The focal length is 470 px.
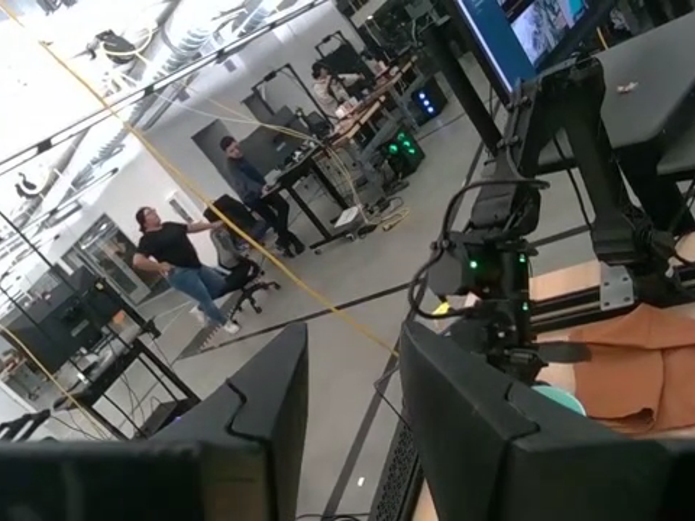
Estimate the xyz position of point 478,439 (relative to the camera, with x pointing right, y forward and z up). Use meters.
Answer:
(0.019, 0.068, -0.026)

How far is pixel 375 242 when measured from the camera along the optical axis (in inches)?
181.35

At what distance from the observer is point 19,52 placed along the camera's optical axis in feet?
10.688

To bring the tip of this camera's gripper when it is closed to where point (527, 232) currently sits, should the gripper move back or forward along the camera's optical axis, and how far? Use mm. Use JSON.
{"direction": "forward", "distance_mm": 479}

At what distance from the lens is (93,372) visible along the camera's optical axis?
2.599m

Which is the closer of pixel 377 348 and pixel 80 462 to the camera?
pixel 80 462

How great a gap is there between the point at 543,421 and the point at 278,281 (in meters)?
5.361

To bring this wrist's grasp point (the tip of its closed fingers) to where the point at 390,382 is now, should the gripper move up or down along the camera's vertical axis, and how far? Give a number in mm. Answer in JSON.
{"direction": "down", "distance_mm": 660}

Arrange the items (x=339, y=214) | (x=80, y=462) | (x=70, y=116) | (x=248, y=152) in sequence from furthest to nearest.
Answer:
(x=339, y=214)
(x=248, y=152)
(x=70, y=116)
(x=80, y=462)

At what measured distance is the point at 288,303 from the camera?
4599mm

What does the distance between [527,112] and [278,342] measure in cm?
63.0

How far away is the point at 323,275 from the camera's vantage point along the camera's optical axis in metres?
4.708

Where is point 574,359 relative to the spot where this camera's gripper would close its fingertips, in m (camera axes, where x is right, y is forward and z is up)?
(0.272, 0.476, -0.100)

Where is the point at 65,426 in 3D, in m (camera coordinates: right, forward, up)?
(-1.656, 2.605, -0.976)

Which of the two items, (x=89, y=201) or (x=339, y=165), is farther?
(x=339, y=165)

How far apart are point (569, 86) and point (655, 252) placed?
0.293 metres

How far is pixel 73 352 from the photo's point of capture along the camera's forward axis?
2565 mm

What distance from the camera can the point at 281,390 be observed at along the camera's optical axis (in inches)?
2.80

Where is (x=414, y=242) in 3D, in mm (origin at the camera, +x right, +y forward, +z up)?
(562, 4046, 153)

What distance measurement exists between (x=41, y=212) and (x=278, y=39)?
3.209 meters

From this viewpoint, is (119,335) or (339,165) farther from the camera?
(339,165)

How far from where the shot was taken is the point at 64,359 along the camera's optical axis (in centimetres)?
252.0

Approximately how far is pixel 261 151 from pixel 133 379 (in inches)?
111.55

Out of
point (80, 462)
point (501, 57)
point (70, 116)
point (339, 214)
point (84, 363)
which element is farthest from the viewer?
point (339, 214)

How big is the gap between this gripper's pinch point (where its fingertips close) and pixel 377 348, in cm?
294.6

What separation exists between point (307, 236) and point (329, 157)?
0.962 metres

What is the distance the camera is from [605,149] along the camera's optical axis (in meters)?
0.696
